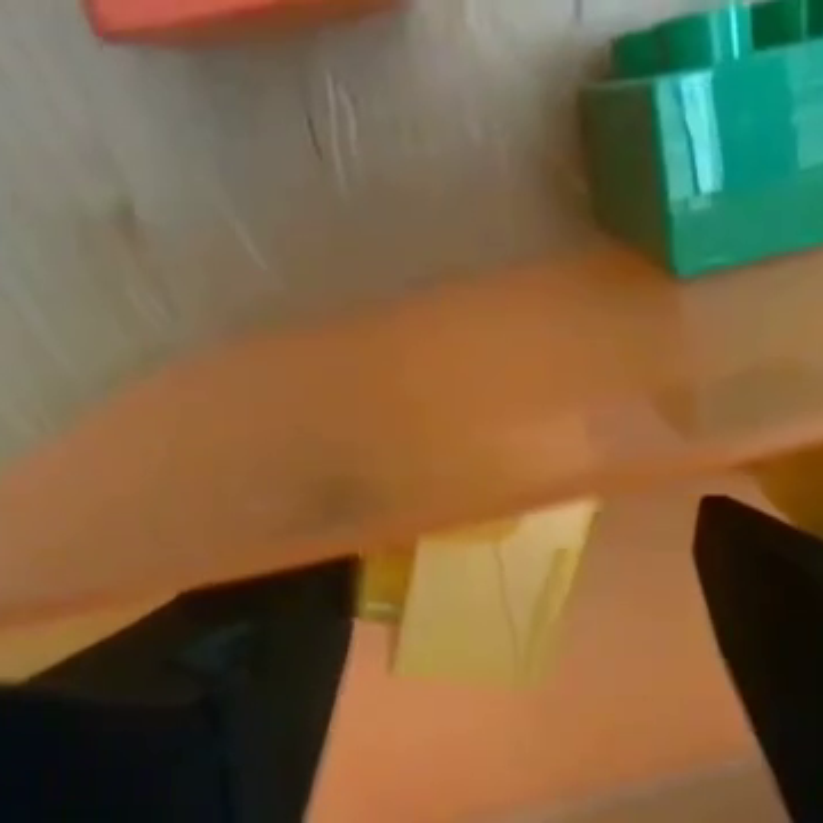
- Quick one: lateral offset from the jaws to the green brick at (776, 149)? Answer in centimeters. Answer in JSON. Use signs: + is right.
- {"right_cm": 1.9}
